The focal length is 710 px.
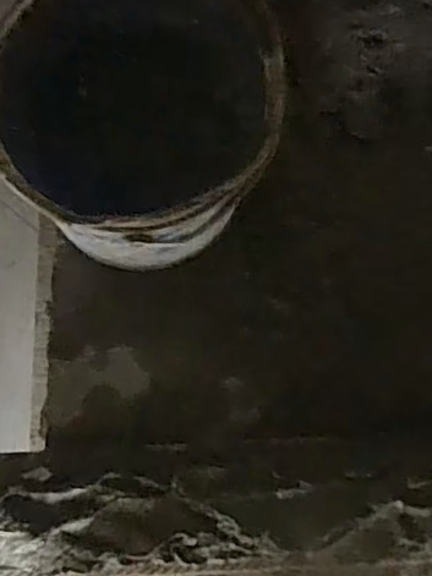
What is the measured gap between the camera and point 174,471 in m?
0.535

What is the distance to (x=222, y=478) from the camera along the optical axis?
53.0 centimetres

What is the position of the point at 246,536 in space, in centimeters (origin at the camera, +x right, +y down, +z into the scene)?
(2.2, 17.9, 52.7)

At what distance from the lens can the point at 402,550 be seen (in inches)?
21.23

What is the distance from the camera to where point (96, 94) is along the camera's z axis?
505 mm

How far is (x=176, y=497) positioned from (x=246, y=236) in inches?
8.02

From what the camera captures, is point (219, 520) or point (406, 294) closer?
point (219, 520)

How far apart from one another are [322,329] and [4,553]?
286mm

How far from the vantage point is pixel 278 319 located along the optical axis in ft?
1.829

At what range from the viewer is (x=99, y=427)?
0.550m

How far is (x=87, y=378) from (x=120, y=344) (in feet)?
0.120

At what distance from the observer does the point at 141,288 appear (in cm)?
56.3

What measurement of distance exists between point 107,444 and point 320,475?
160mm

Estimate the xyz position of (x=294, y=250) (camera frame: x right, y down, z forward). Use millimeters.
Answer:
(63, -31, 571)

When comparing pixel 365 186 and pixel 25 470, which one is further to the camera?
pixel 365 186

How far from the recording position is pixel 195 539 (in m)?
0.526

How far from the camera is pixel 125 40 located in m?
0.496

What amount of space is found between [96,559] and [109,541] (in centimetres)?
1.6

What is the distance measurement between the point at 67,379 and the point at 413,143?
33.6cm

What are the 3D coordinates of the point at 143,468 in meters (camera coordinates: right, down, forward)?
(-0.054, 0.135, 0.537)
